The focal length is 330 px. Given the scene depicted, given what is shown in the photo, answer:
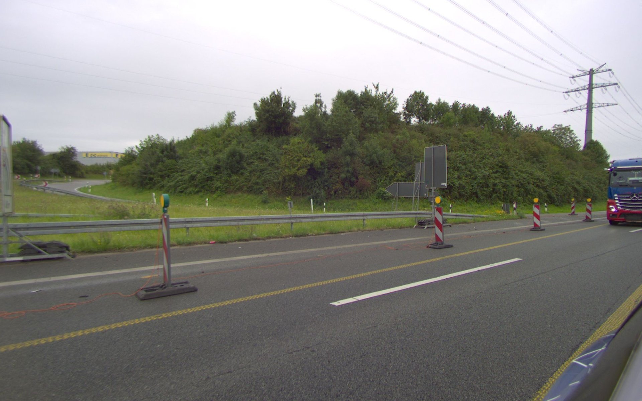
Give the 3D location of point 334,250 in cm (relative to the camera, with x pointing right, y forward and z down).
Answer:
(47, 898, 139)

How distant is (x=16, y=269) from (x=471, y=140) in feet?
163

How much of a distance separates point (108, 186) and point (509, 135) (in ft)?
224

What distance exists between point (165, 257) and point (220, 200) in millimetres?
29764

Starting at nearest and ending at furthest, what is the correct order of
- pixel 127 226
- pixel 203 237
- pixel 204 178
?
pixel 127 226 < pixel 203 237 < pixel 204 178

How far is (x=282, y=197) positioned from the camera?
36.3 metres

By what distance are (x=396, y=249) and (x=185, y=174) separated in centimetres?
3727

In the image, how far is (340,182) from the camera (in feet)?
119

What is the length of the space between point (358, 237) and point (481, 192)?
31403 mm

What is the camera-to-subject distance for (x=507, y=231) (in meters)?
14.1

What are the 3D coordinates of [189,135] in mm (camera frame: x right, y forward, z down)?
(-21445, 55722, -9831)

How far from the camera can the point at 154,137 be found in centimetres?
5374

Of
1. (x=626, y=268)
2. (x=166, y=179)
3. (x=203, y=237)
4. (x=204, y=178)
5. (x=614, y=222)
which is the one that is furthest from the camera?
(x=166, y=179)

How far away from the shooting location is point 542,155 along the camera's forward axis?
54.3 meters

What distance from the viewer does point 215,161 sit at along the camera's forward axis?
135 feet

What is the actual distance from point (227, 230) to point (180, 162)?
36332mm

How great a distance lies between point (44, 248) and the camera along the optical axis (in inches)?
294

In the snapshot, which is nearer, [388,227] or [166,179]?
[388,227]

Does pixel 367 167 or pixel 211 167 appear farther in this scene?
pixel 211 167

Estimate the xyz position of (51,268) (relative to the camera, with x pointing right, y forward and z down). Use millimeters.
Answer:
(-5338, 6680, 1383)

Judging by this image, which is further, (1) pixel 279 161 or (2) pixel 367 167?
(1) pixel 279 161

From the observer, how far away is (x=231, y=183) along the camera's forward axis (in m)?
38.6

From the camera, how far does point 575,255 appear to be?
8.41 m
